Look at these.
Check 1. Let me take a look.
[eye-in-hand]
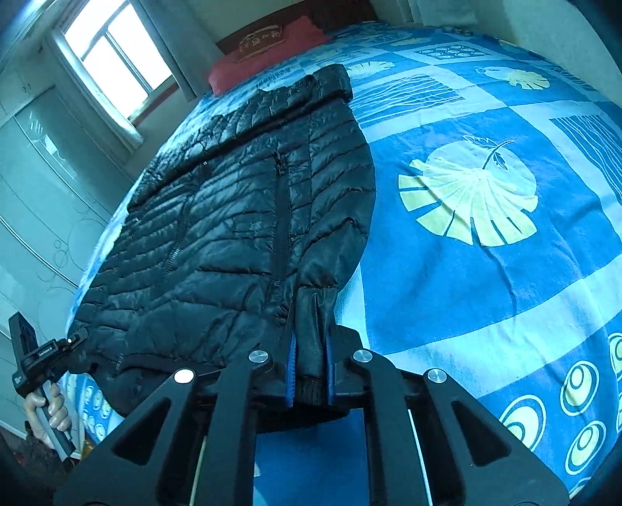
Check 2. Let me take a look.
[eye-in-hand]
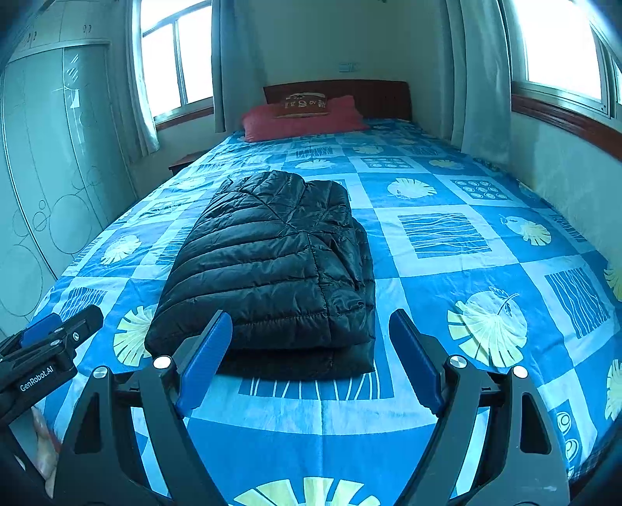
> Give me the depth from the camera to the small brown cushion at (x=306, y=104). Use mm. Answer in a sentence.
It's about 1348 millimeters away.
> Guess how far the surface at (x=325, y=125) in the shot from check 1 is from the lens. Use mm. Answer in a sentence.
I'd say 274 millimeters.
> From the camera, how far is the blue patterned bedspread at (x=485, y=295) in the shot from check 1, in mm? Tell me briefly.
Depth: 122 millimeters.
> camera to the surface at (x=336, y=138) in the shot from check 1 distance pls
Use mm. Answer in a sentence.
That's 239 millimeters.
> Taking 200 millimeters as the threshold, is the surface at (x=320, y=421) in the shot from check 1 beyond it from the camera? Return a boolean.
False
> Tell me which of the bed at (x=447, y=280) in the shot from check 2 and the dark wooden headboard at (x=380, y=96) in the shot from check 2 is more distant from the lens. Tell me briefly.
The dark wooden headboard, I'd say.
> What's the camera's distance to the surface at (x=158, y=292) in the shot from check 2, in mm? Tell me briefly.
Close to 345 millimeters.
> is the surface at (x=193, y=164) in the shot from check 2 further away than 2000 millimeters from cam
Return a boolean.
False
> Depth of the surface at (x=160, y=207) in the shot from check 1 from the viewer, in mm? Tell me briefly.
Depth: 359 millimeters.
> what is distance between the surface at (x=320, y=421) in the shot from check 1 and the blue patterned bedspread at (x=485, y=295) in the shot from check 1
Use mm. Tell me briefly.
approx 125 millimeters
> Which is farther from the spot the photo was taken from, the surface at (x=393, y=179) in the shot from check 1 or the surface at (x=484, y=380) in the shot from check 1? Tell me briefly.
the surface at (x=393, y=179) in the shot from check 1
